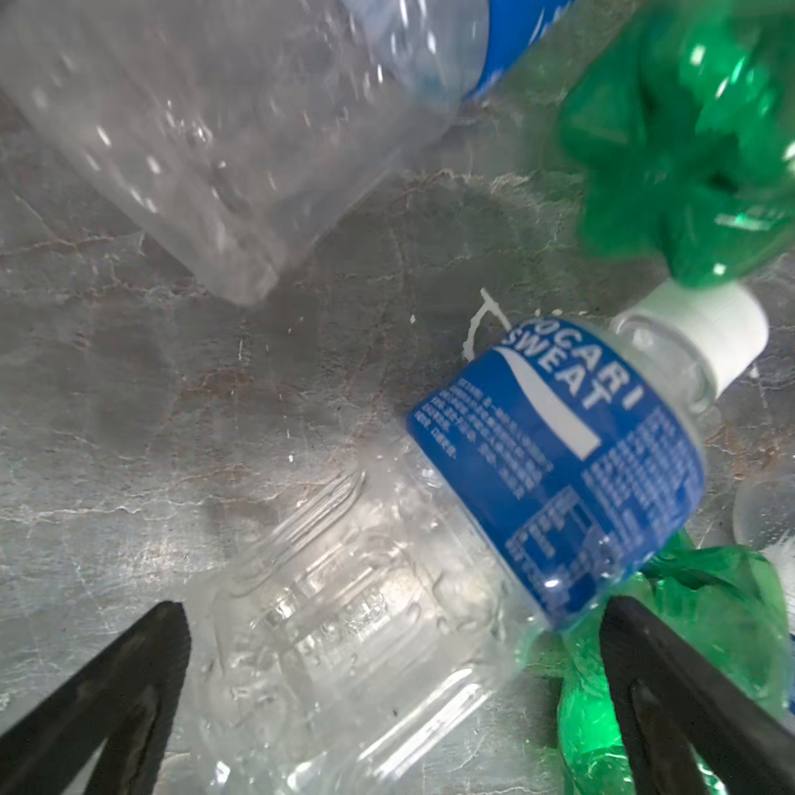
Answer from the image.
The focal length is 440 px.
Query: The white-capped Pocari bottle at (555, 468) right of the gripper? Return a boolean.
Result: true
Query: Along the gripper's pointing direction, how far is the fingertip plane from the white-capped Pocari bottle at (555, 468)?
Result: Roughly 0.012m.
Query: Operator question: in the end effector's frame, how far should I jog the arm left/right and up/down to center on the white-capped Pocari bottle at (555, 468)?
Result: 0.033m to the right / 0.031m up.
